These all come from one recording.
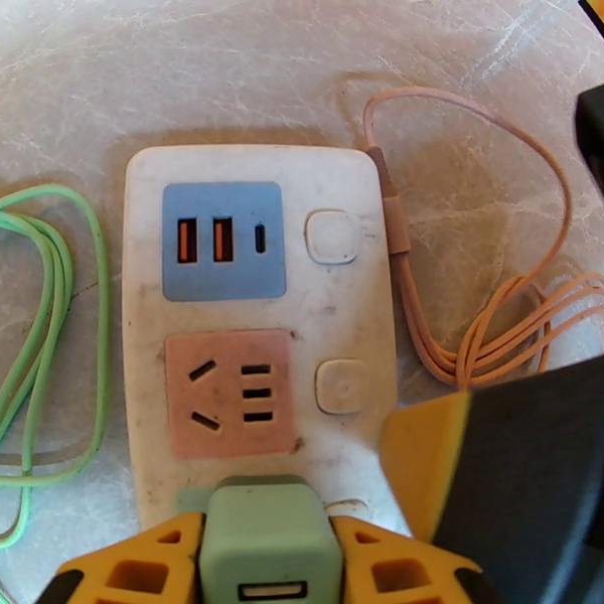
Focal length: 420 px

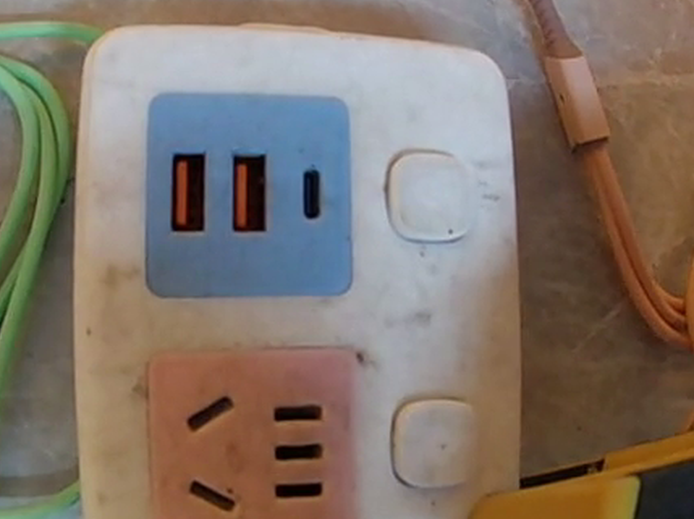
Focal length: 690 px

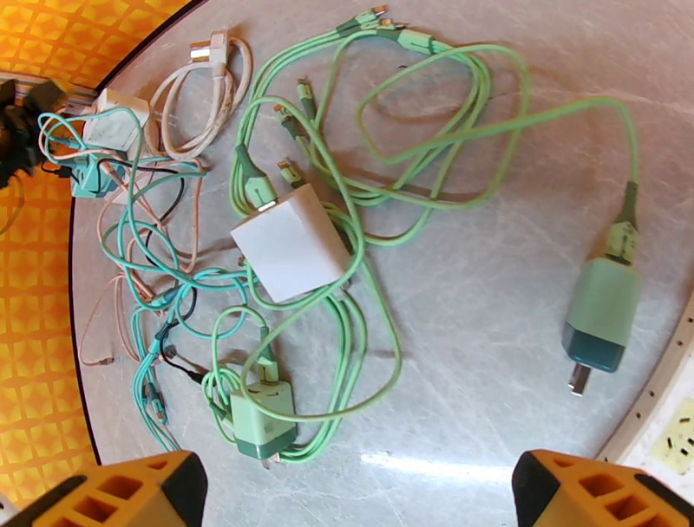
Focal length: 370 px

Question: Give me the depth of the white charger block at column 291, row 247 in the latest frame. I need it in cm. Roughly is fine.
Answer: Seen from the camera, the white charger block at column 291, row 247 in the latest frame lies at a depth of 19 cm.

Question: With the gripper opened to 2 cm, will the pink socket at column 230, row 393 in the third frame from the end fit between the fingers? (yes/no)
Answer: no

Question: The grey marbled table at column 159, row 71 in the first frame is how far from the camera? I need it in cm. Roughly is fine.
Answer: The grey marbled table at column 159, row 71 in the first frame is at a depth of 15 cm.

